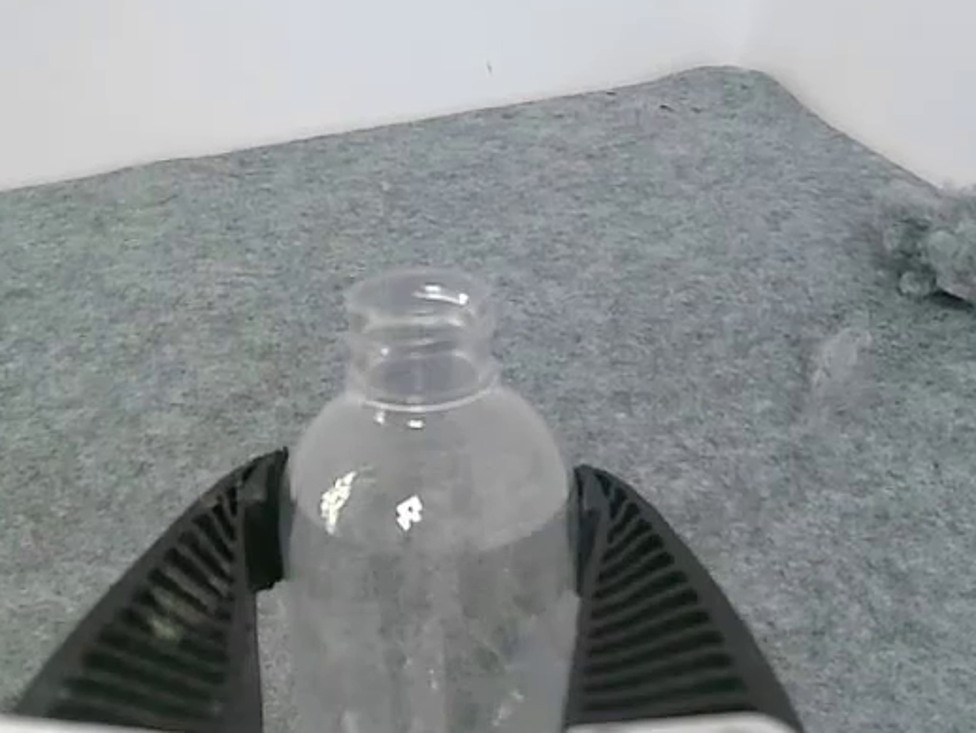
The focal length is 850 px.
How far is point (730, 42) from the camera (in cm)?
52.9
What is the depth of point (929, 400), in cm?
31.3
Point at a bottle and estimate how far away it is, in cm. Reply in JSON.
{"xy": [430, 509], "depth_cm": 11.6}
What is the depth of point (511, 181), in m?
0.427
